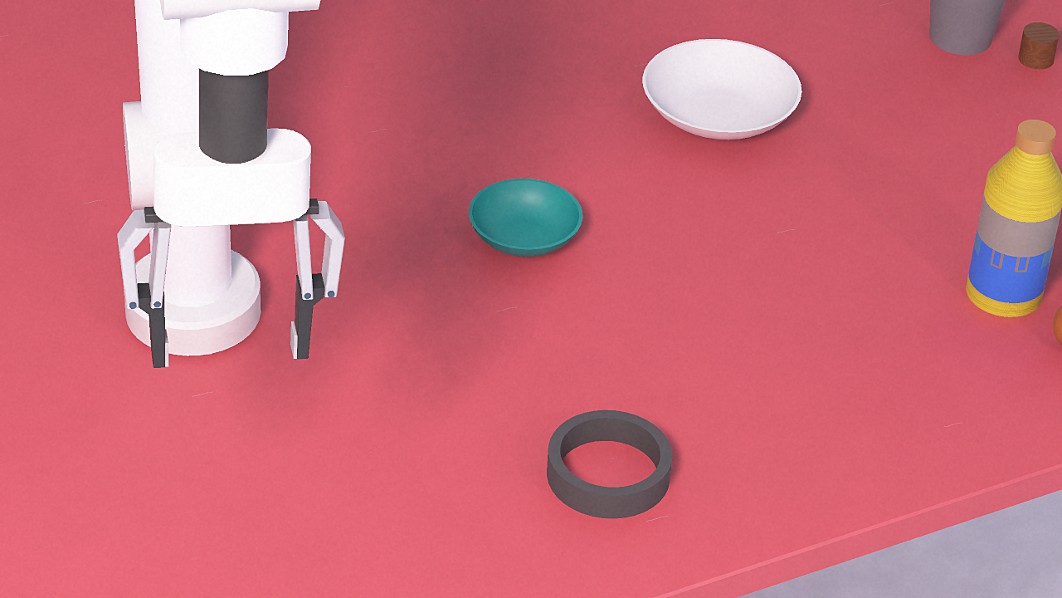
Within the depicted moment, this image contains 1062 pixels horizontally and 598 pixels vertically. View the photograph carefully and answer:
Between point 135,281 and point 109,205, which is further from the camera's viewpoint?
point 109,205

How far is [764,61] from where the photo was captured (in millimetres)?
2459

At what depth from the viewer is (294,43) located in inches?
98.06

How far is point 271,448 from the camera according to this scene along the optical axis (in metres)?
2.081

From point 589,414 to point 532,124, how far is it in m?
0.405

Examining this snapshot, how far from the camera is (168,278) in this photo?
7.007ft

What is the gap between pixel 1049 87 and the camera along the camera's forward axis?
8.169ft

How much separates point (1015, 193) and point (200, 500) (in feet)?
2.246

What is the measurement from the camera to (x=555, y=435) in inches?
81.50

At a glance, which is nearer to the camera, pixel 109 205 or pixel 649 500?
pixel 649 500

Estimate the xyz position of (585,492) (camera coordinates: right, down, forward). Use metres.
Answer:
(0.040, 0.144, 2.027)

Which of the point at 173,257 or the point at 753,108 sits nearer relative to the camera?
the point at 173,257

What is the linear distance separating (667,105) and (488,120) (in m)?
0.160

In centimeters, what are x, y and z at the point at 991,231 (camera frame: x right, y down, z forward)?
(37.0, -5.4, 219.6)

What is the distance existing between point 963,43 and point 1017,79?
2.37 inches

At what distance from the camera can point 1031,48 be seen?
2.500 m

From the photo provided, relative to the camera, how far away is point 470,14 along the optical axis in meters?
2.539
